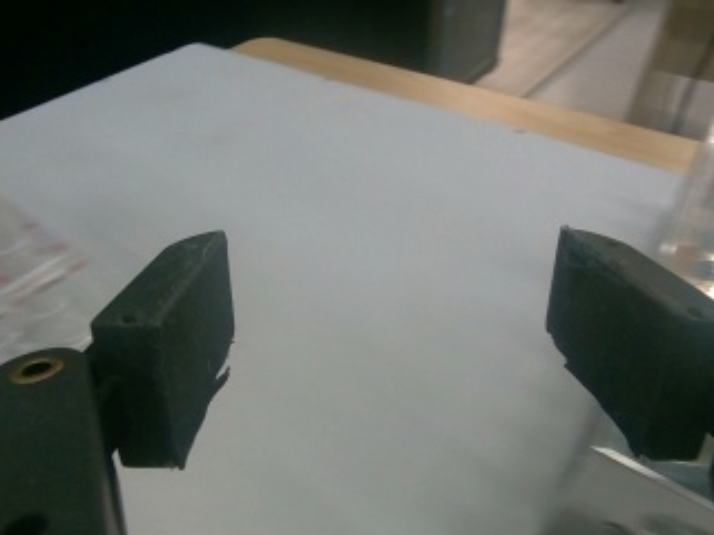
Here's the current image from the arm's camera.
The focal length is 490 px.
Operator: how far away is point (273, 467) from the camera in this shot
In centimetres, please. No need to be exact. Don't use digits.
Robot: twenty centimetres
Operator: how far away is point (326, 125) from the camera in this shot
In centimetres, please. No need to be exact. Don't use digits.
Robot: forty-two centimetres
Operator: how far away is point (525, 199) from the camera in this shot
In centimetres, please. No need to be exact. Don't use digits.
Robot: thirty-three centimetres
